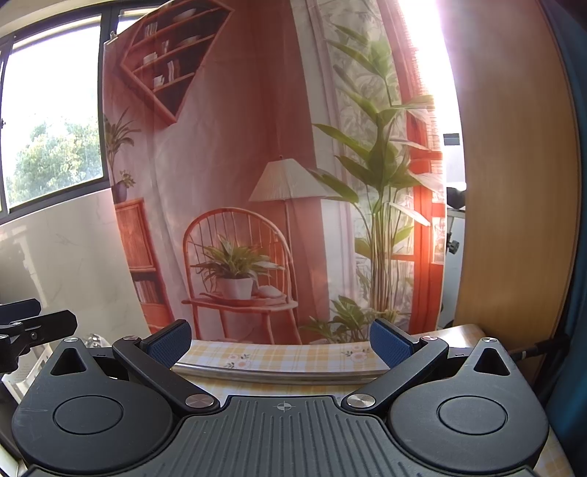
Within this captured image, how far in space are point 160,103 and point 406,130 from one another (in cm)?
82.3

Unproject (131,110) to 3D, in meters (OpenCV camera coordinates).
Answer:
(-0.582, -0.567, 0.845)

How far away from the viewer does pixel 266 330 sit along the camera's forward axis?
3.271 ft

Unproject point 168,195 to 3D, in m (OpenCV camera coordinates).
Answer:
(-0.400, -0.218, 0.914)

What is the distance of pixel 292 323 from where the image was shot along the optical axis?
96.6cm

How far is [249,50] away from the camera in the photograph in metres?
0.684

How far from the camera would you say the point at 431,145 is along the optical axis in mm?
658

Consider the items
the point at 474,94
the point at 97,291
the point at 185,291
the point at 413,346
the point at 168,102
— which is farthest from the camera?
the point at 97,291

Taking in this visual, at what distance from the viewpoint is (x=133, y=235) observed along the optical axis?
1.012 meters

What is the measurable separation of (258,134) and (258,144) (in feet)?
0.106

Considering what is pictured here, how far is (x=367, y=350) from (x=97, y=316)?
135.4 cm

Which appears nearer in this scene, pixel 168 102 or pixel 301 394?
pixel 301 394

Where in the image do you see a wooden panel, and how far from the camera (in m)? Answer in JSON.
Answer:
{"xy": [514, 206], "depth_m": 0.437}

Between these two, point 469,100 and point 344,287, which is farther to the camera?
point 344,287

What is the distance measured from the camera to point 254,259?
0.918m

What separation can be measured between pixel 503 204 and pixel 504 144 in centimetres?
13.7

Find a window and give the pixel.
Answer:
(51, 139)

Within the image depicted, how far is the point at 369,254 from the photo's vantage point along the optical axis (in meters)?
0.814

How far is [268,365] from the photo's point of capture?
590 mm
